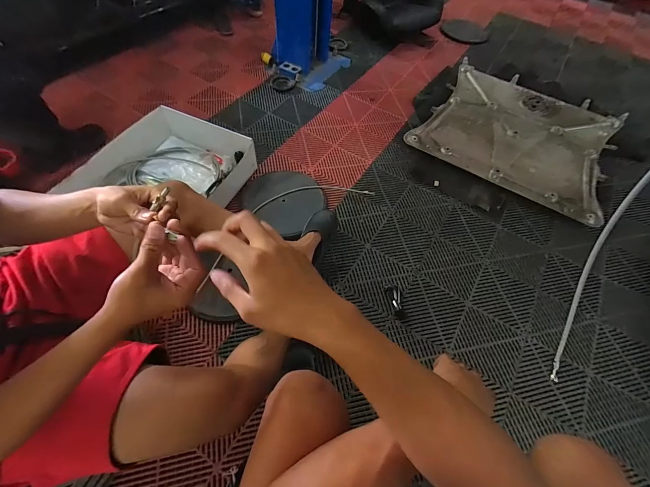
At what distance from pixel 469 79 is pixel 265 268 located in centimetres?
167.6

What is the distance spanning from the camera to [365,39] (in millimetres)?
1897

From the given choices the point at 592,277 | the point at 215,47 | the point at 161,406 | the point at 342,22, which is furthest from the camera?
the point at 342,22

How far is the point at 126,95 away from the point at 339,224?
4.011ft

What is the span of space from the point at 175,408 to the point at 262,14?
7.602 feet

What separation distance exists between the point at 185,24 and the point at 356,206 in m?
1.599

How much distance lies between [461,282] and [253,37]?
1.867 m

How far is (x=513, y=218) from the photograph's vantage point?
3.725 feet

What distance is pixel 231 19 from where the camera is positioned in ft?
6.005

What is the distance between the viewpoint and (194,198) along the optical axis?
2.395 feet

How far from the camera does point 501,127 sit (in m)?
1.331

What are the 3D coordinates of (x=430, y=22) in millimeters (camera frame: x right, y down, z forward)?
(662, -1384, 1806)

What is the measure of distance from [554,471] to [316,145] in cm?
125.6

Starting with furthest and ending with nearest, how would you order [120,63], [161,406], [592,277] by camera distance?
[120,63] > [592,277] > [161,406]

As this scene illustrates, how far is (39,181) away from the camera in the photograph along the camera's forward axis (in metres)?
1.097

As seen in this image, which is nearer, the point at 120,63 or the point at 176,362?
the point at 176,362

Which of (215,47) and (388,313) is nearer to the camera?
(388,313)

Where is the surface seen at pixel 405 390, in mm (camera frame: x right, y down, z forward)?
(71, 130, 253)

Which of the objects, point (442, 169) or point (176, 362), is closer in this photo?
point (176, 362)

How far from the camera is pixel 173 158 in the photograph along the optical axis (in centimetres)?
120.8

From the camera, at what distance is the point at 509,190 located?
1176mm

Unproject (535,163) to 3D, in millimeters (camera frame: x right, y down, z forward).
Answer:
(901, -340, 1234)

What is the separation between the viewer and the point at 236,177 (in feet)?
3.538
